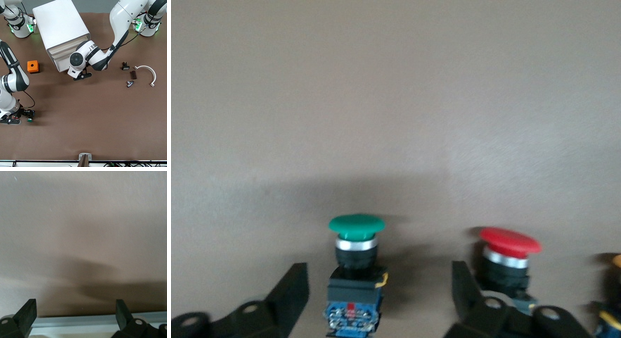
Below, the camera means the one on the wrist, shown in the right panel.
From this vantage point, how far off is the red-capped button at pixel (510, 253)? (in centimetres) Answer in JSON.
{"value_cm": 16.9}
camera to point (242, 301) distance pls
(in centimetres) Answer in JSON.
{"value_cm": 21.1}
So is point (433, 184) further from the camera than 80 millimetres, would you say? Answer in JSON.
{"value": true}
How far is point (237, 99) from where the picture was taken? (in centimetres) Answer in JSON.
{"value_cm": 21.6}
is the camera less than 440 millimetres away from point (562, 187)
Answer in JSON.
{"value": true}
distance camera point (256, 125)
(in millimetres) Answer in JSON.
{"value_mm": 214}
